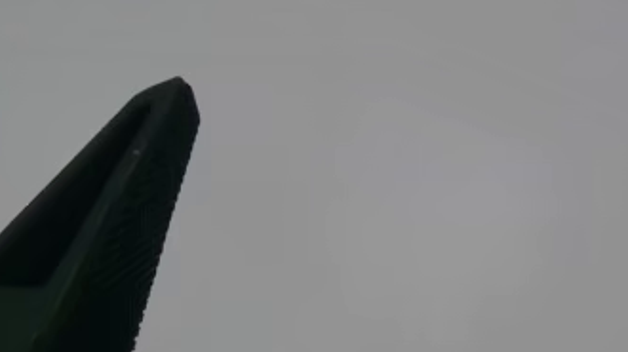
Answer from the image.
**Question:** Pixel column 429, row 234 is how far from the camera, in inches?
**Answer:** Roughly 10.6 inches.

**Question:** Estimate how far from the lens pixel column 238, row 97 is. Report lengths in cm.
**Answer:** 32.8 centimeters or so.

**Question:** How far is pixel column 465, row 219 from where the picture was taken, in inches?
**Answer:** The depth is 10.8 inches.

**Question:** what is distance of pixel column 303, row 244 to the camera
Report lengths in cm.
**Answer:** The depth is 26.8 centimeters.

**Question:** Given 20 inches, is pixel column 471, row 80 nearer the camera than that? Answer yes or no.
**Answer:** Yes

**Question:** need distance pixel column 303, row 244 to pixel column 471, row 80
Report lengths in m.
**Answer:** ~0.142 meters

